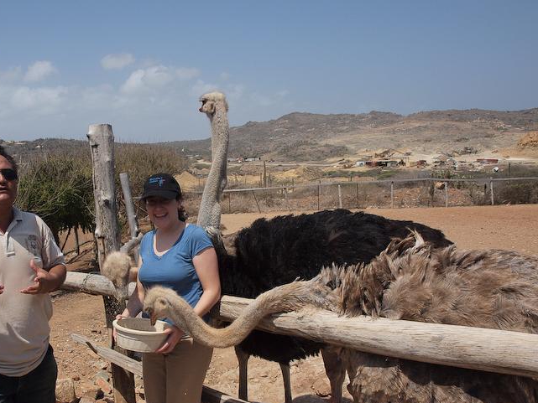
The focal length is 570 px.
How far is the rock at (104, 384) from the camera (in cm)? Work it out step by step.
Opposite edges: (101, 369), (106, 396)
Physical span: about 24.7 cm
Span in pixels = sqrt((106 - 101)^2 + (396 - 369)^2) = 27 px
Depth = focal length * physical span / span in pixels = 570 * 24.7 / 27 = 521.4 cm
